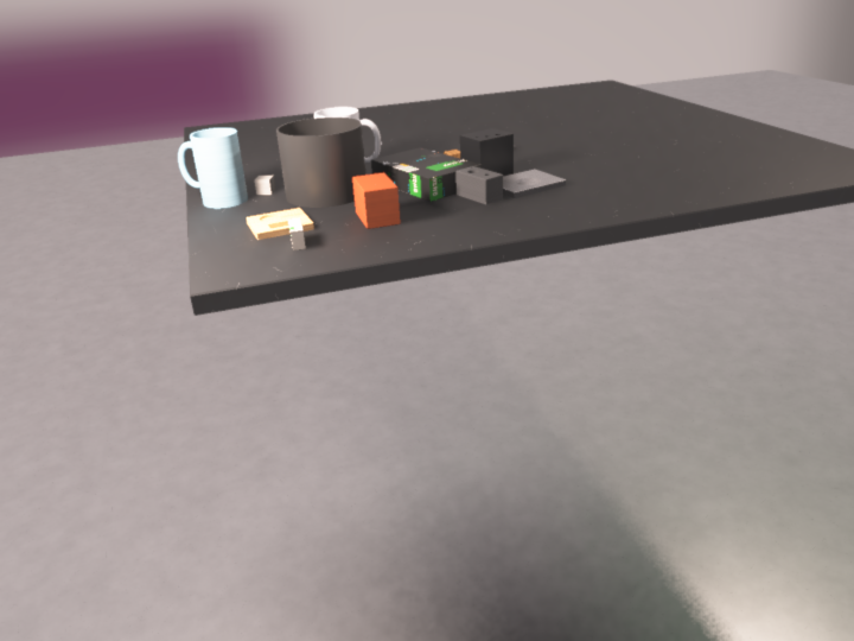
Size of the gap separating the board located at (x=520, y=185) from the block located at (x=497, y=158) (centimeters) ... 2.3
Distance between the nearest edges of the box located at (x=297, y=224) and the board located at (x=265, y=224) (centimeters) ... 1.8
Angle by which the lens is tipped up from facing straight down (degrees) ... 63
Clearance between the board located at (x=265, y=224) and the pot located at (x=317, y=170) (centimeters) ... 3.4
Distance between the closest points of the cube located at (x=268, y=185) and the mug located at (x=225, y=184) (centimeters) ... 1.7
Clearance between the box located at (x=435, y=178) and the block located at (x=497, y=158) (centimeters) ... 1.4
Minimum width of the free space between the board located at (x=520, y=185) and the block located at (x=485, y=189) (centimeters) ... 1.7
